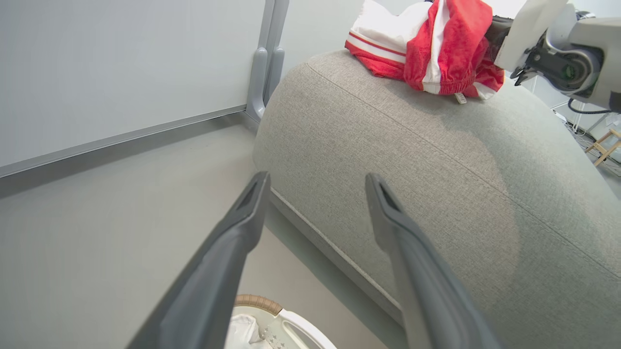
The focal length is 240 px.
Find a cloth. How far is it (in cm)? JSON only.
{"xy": [423, 46], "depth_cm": 27.2}
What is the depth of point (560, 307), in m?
0.22
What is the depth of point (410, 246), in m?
0.07
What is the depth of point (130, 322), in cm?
31.2
